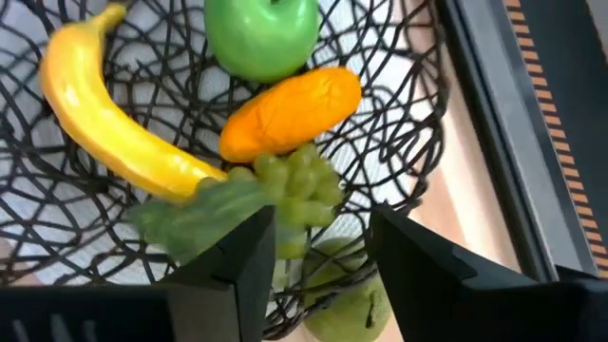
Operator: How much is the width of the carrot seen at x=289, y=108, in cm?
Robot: 4.3
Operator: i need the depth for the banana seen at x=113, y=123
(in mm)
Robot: 196
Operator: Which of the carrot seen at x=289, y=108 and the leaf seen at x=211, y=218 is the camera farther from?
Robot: carrot
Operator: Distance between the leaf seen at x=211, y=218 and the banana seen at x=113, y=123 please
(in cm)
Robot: 9.6
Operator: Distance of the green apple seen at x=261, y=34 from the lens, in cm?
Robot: 19.5
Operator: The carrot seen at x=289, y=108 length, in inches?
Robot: 4.4
